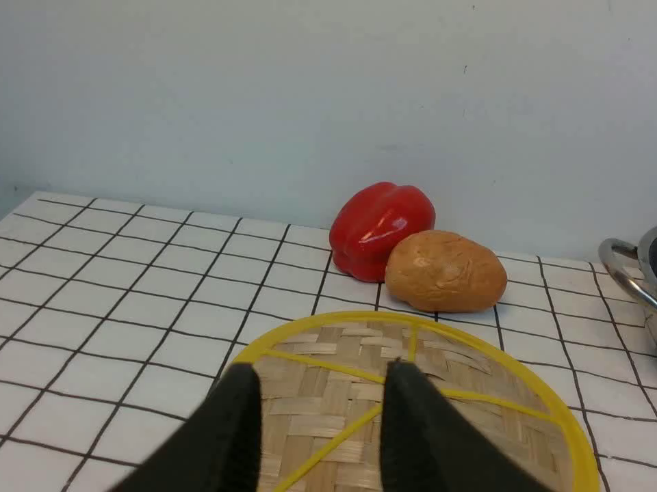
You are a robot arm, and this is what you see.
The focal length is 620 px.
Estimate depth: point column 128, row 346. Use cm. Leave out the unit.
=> 40.1
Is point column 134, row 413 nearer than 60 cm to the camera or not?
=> yes
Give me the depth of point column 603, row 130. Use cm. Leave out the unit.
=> 53.4
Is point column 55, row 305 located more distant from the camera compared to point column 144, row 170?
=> no
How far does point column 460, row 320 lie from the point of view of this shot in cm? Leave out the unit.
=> 47.4
